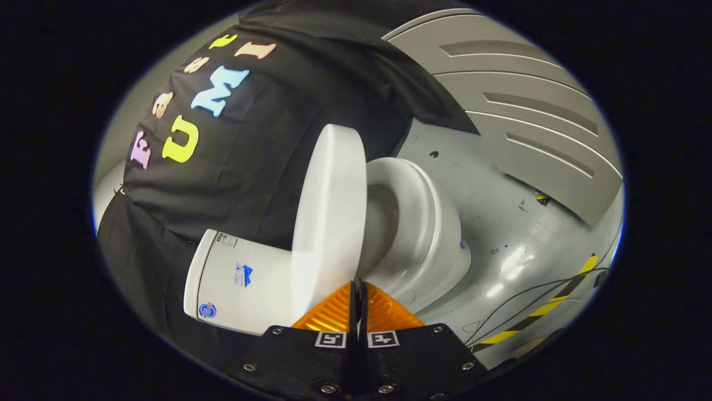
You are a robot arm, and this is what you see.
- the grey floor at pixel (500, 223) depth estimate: 0.48 meters
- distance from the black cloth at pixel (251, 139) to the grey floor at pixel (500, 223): 1.26 meters
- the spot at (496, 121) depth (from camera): 0.25 meters
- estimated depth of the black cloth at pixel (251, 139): 0.84 meters
